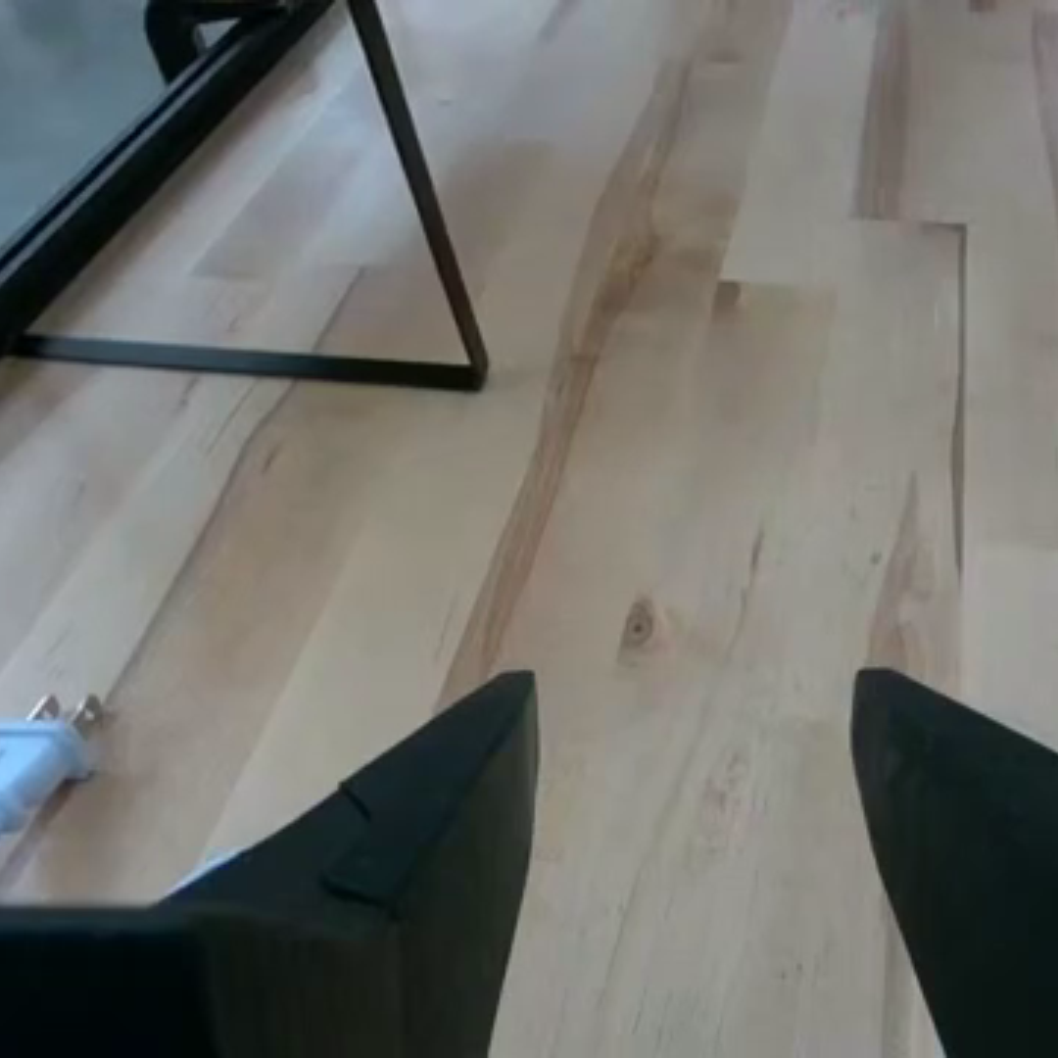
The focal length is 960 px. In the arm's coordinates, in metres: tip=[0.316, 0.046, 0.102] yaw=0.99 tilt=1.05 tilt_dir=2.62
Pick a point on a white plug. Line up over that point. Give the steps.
White plug: pixel (39, 753)
Where the gripper would land: (725, 987)
Gap right in the image ≈ -0.164 m
Gap up in the image ≈ 0.053 m
Image right, in the arm's axes = (cos(yaw), sin(yaw)) = (cos(0.99), sin(0.99)) = (0.549, 0.836)
Image up, in the arm's axes = (-sin(yaw), cos(yaw)) = (-0.836, 0.549)
Move = gap right × image right + gap up × image up = -0.164 × (0.549, 0.836) + 0.053 × (-0.836, 0.549) = (-0.134, -0.108) m
Target = tip + move = (0.316, 0.046) + (-0.134, -0.108) = (0.182, -0.062) m
Length of the move = √((-0.134)² + (-0.108)²) = 0.172 m
Lined up before moving (within 0.02 m)? 0.172 ≥ 0.02, so no
